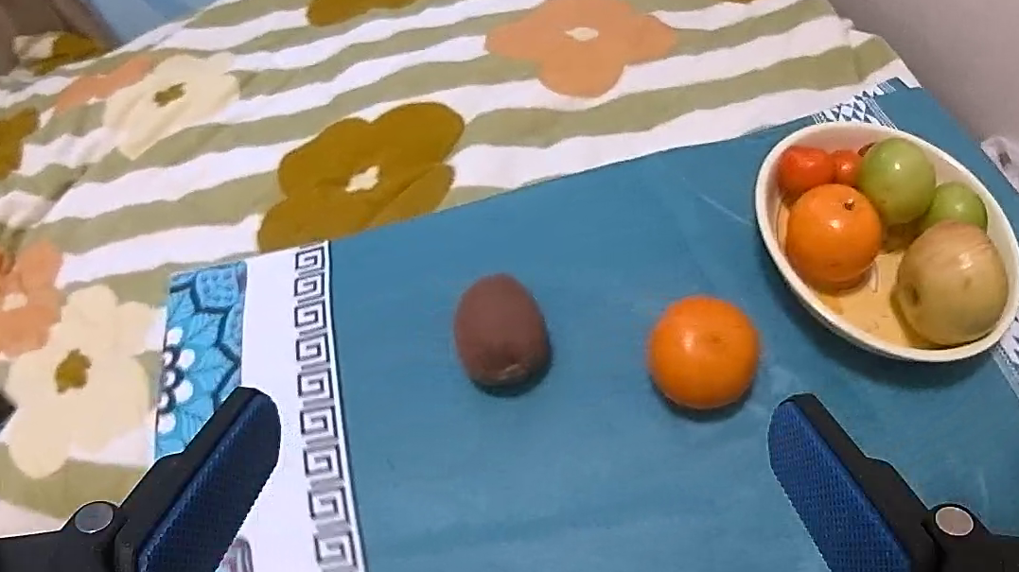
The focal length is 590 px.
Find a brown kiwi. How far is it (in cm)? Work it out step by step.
Location: (500, 342)
Edge pixels: (454, 346), (545, 324)
Size in pixels = sqrt((545 - 454)**2 + (346 - 324)**2) = 94 px
Actual size ~ 4.9 cm
Distance from the camera = focal length * actual size / size in pixels = 590 * 4.9 / 94 = 30.8 cm
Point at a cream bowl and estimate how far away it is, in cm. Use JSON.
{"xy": [778, 255], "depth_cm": 30.8}
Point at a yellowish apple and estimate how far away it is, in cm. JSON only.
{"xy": [953, 281], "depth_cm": 24.7}
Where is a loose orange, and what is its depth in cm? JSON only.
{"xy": [704, 352], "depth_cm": 26.4}
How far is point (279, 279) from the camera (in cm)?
36.8
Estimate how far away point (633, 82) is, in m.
0.791
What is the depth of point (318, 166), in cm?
72.2
